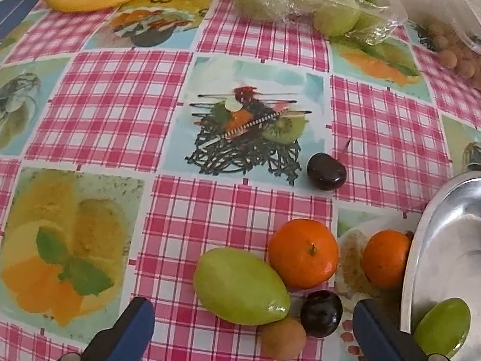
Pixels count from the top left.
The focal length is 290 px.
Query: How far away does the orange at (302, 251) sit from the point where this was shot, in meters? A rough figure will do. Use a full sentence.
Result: The orange at (302, 251) has a depth from the camera of 0.15 meters.
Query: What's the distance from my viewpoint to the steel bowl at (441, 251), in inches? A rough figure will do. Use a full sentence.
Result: From the lens, the steel bowl at (441, 251) is about 8 inches away.
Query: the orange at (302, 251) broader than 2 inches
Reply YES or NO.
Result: NO.
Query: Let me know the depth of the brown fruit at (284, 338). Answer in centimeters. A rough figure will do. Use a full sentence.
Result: Seen from the camera, the brown fruit at (284, 338) lies at a depth of 15 centimeters.
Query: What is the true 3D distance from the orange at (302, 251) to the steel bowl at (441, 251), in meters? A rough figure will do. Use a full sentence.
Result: The steel bowl at (441, 251) lies at a distance from the orange at (302, 251) of about 0.13 meters.
